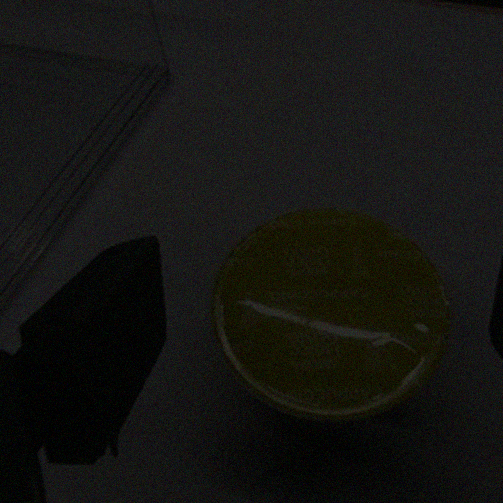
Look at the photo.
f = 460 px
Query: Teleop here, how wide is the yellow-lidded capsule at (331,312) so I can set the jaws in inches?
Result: 2.0
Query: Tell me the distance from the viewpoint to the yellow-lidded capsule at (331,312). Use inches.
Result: 3.9
